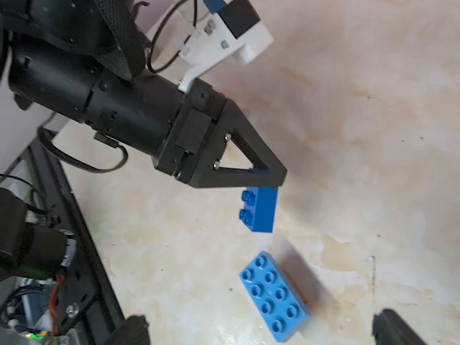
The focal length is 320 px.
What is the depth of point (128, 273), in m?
0.412
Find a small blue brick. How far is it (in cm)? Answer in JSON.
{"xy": [260, 197], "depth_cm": 27.9}
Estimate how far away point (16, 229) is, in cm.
37.0
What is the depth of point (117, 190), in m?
0.497
